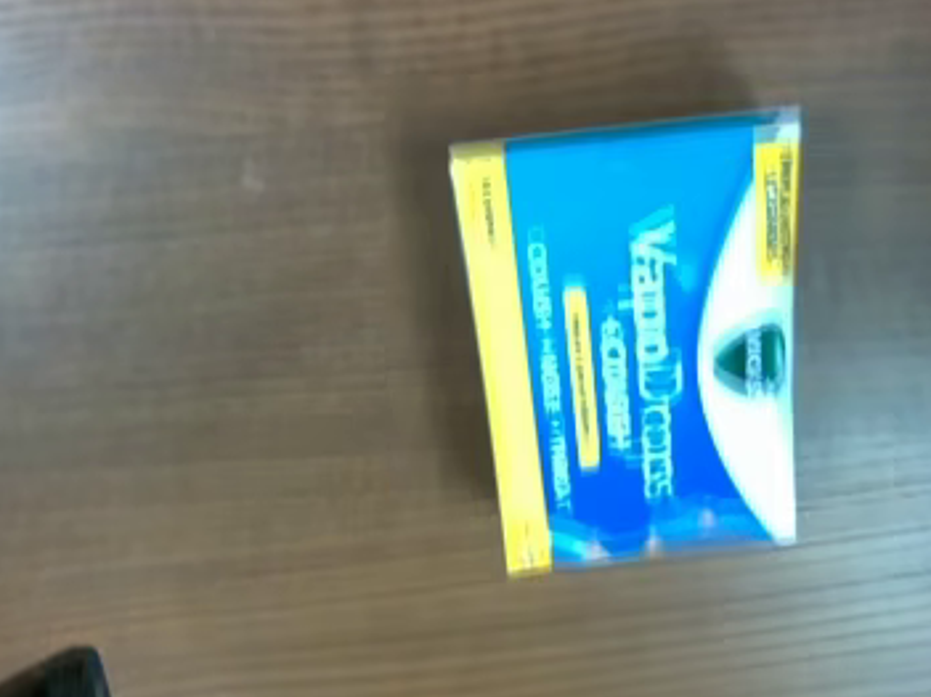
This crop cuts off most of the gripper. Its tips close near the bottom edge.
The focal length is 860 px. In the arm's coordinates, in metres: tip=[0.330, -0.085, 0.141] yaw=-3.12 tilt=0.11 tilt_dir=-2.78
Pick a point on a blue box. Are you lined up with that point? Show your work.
Blue box: pixel (627, 221)
Spot straight below the gripper: (497, 333)
Gap right in the picture ≈ 0.030 m
Gap up in the picture ≈ 0.026 m
Picture right, in the arm's axes = (cos(yaw), sin(yaw)) = (cos(-3.12), sin(-3.12)) = (-1.000, -0.022)
Picture up, in the arm's axes = (-sin(yaw), cos(yaw)) = (0.022, -1.000)
Move = gap right · picture right + gap up · picture up = 0.030 · (-1.000, -0.022) + 0.026 · (0.022, -1.000) = (-0.029, -0.027) m
New position = tip + move = (0.330, -0.085) + (-0.029, -0.027) = (0.301, -0.112) m
Length of the move = √((-0.029)² + (-0.027)²) = 0.040 m
Lined up (within 0.02 m)? 0.040 ≥ 0.02, so no
